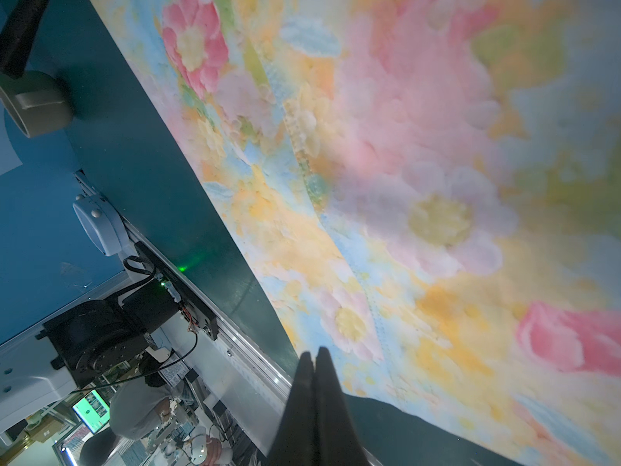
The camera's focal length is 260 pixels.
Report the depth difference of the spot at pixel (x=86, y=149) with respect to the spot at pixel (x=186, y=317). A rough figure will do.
-0.10 m
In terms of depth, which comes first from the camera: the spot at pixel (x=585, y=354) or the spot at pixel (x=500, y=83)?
the spot at pixel (x=500, y=83)
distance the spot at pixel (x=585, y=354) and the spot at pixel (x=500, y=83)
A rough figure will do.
0.09 m
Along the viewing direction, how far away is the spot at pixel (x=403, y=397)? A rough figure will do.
0.17 m
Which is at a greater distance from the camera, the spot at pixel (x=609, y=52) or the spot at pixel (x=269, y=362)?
the spot at pixel (x=269, y=362)
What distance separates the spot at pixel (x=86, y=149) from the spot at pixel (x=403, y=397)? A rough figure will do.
0.48 m
